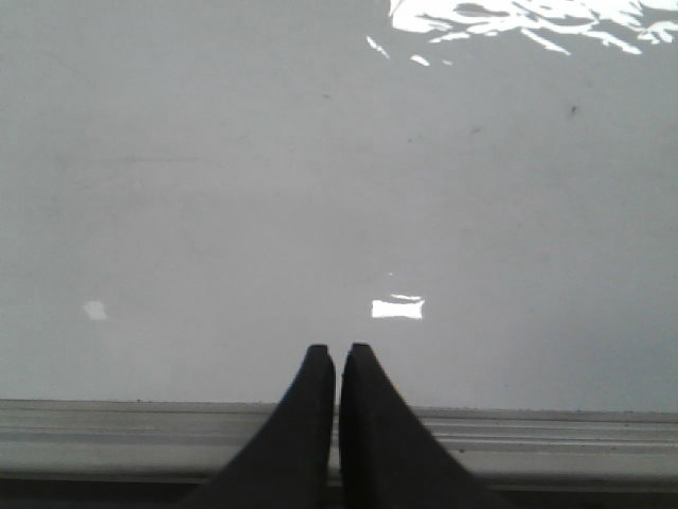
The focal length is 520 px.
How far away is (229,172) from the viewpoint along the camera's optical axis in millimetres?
167

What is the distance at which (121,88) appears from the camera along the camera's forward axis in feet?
0.55

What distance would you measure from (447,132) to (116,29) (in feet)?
0.36

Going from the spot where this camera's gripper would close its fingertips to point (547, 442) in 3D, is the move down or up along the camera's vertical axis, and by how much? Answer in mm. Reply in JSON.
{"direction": "down", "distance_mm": 31}

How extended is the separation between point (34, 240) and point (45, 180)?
0.02 m

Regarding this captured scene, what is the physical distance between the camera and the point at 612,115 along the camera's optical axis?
167mm

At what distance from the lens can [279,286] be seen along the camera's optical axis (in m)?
0.17

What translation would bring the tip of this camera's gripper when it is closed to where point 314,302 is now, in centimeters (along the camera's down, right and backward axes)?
(-1.1, -0.8, -4.8)

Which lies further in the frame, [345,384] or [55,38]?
[55,38]

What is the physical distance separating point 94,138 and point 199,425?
96 mm

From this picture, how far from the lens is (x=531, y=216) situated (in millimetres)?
166

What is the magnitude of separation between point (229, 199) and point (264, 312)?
3.7 cm

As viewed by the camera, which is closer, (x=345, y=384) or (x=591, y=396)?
(x=345, y=384)

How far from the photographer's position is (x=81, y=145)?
0.17 metres

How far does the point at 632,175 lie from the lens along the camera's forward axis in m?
0.17

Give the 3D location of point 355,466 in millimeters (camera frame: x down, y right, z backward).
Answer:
(37, 2, -84)

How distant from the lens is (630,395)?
0.16m

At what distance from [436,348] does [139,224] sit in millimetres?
101

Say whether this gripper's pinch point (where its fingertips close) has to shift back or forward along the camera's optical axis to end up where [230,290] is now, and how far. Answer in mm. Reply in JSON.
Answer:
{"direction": "forward", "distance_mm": 48}

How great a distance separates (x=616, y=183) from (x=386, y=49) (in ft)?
0.28

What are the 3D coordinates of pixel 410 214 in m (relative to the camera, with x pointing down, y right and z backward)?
(-0.006, 0.022, -0.166)

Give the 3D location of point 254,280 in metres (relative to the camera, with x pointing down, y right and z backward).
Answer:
(0.015, -0.027, -0.165)

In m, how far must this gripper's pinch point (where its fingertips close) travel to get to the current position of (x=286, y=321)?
0.05

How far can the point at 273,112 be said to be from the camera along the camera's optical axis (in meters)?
0.17
